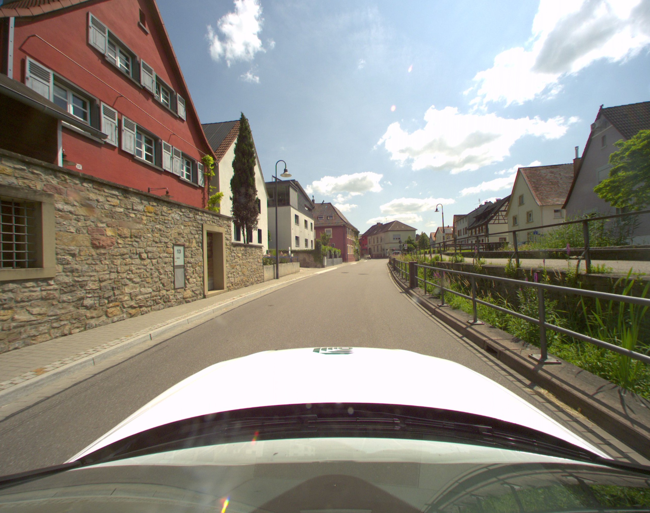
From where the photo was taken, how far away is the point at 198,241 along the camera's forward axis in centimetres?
775

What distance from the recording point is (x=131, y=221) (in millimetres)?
5587

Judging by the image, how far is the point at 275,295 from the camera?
912 cm

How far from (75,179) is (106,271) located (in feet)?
5.82

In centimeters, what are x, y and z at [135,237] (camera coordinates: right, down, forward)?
(-447, -39, 559)

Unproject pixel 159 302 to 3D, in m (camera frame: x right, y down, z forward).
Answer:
(-4.37, 1.21, 6.27)

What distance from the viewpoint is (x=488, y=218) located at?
4858 cm

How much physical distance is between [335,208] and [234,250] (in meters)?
47.0

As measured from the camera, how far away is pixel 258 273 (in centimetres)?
1224

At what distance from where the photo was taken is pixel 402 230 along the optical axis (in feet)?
255

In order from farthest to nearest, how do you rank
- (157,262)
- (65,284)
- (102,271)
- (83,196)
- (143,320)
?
(157,262) > (143,320) > (102,271) > (83,196) > (65,284)

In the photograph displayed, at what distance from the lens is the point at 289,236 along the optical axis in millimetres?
30107

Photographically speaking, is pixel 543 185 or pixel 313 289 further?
pixel 543 185

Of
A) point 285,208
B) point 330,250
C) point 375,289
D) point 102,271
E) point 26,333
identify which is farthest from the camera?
point 330,250

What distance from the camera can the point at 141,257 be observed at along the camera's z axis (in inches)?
228

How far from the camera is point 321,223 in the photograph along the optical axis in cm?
4710

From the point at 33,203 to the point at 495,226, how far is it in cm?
5771

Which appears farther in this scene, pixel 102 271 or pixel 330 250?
pixel 330 250

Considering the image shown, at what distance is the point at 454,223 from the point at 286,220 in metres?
64.0

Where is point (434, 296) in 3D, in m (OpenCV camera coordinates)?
(3.38, 1.32, 7.85)

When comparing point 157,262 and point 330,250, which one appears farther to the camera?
point 330,250

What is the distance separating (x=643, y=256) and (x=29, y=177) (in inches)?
488

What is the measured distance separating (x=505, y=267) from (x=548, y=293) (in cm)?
154
